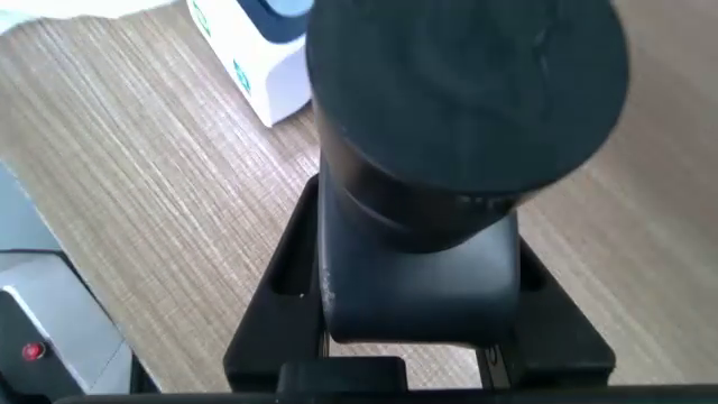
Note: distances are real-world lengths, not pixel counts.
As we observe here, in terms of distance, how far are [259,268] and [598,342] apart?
15.2 cm

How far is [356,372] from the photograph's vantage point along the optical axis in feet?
0.201

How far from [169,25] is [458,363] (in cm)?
25.1

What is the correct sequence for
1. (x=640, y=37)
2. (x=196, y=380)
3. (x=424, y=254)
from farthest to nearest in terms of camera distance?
(x=640, y=37) → (x=196, y=380) → (x=424, y=254)

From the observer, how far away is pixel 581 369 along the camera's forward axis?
0.068 m

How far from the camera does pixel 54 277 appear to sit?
63.5 centimetres

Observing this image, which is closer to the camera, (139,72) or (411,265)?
(411,265)

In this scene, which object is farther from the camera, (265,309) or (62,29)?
(62,29)

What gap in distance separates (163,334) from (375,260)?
0.514 feet

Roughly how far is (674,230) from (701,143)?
5.9 cm

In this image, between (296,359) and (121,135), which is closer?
(296,359)

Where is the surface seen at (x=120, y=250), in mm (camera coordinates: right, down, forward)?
(-122, 25, 187)

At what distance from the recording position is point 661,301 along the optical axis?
19.5 cm

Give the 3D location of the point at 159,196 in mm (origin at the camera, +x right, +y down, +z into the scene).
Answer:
(-105, -2, 193)

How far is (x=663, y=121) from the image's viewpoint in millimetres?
218

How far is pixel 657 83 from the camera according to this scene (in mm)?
223

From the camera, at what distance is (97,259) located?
185mm

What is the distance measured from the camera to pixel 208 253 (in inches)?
7.43

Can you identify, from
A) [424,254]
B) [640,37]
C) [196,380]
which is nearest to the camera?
[424,254]

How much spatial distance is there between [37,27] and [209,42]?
0.106m

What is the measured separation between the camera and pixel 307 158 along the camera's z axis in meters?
0.201

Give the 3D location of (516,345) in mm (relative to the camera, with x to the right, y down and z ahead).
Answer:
(32, 29, 73)

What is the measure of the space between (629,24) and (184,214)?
0.967 feet
